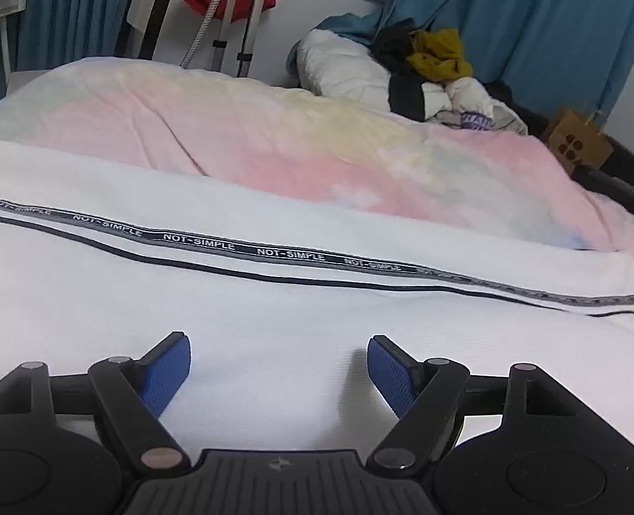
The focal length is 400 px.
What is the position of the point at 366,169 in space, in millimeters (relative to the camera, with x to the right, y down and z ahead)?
(60, -104, 465)

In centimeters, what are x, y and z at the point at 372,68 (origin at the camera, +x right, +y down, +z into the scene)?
(19.4, -62.0, 119.4)

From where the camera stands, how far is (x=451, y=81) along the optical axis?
1.189 m

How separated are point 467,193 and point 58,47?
5.656 feet

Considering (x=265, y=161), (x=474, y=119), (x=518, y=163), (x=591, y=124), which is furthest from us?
(x=591, y=124)

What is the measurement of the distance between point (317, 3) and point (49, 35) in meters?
1.188

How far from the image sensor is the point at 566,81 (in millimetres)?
1535

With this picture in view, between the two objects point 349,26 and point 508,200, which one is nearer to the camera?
point 508,200

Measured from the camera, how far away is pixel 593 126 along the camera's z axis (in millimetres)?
1433

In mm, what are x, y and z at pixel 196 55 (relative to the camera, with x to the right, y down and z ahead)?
(-471, -814, 1395)

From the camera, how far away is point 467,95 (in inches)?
45.10

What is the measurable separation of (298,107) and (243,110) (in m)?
0.107

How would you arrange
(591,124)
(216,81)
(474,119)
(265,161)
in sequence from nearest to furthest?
(265,161)
(216,81)
(474,119)
(591,124)

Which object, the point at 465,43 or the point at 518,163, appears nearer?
the point at 518,163

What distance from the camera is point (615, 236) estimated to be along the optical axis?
680 mm

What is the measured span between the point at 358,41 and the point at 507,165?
955 millimetres

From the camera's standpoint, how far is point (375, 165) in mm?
492

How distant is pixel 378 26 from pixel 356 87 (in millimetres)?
478

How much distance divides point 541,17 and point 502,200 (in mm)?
1496

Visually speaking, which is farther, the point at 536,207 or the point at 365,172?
the point at 536,207

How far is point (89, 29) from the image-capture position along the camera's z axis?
4.102ft

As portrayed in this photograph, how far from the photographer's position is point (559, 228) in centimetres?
55.1

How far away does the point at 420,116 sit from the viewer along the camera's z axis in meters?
1.120
